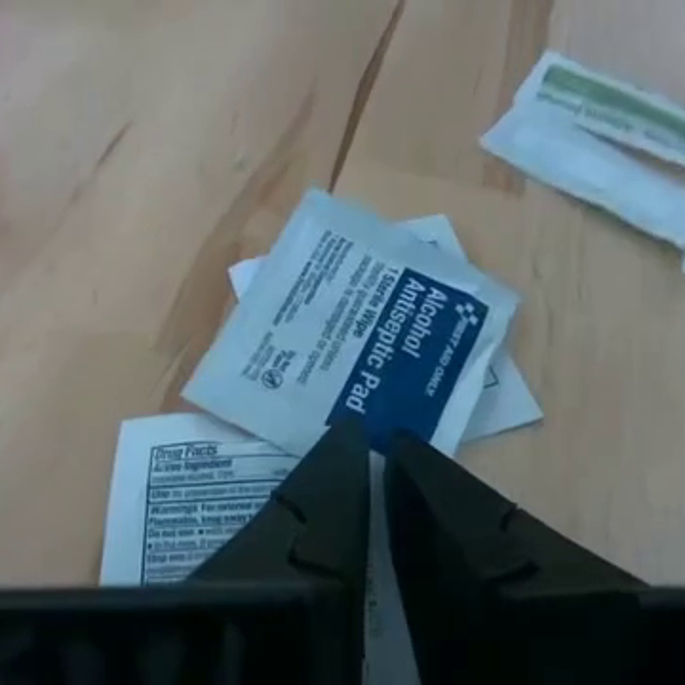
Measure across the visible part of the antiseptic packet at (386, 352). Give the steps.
Actual size ≈ 5.1 cm
Edges: (245, 285), (479, 397)
Apparent size = √((479 − 245)² + (397 − 285)²) = 259 px
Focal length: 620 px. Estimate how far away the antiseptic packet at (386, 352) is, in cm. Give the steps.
Depth = focal length × actual size ÷ apparent size = 620 × 5.1 ÷ 259 = 12.2 cm
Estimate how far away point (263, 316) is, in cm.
12.2
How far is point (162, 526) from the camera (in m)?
0.104
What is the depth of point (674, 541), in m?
0.107
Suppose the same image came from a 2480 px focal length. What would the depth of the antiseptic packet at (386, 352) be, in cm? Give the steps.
Depth = focal length × actual size ÷ apparent size = 2480 × 5.1 ÷ 259 = 48.8 cm
